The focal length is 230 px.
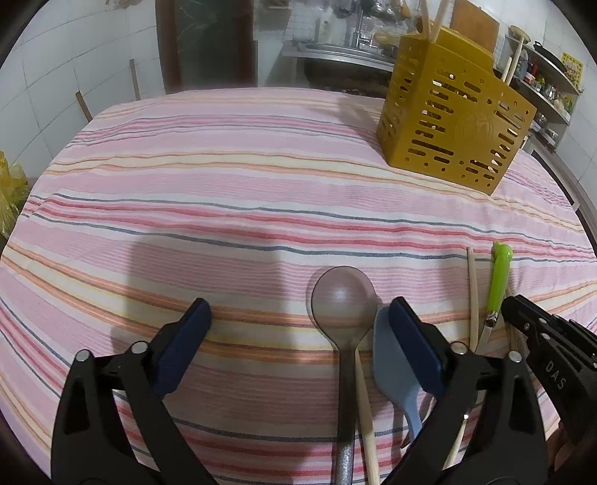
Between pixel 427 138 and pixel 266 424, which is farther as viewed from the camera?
pixel 427 138

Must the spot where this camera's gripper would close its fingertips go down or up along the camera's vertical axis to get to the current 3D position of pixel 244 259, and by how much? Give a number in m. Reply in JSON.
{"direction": "up", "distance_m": 0.022}

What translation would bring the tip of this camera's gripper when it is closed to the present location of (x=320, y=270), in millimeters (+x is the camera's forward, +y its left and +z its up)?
(1, -13, 16)

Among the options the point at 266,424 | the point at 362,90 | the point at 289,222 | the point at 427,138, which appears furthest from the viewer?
the point at 362,90

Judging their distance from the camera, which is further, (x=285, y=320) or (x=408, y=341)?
(x=285, y=320)

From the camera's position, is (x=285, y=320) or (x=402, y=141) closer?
(x=285, y=320)

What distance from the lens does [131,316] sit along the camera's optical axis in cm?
10.1

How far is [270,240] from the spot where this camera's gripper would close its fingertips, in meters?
0.038

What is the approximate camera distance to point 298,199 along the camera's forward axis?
0.533ft

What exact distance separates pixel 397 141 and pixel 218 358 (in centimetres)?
21.6

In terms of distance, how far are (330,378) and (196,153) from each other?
0.666 ft

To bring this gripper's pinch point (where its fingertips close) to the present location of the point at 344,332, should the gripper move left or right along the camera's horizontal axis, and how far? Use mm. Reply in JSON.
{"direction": "right", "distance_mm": 24}

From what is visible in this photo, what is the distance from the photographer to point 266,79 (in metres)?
1.177

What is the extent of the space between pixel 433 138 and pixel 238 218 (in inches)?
7.28

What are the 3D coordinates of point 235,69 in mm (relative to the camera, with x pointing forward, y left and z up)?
(1125, 396, 1058)

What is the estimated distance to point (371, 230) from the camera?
15.2cm

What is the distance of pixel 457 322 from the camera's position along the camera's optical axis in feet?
0.372

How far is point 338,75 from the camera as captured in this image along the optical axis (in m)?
0.784

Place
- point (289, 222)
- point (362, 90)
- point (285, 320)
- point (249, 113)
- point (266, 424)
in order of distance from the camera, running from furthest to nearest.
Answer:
point (362, 90) > point (249, 113) > point (289, 222) > point (285, 320) > point (266, 424)

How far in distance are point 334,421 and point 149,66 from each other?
1834 millimetres

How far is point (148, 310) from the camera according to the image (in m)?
0.105

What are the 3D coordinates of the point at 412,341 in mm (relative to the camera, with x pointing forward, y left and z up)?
(80, -47, -43)

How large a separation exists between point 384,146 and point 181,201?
0.197 metres

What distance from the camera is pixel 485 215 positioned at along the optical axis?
0.570 ft

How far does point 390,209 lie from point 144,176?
0.209 m

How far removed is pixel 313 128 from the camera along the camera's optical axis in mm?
226

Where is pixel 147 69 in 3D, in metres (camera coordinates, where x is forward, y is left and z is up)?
(0.986, 1.021, 1.139)
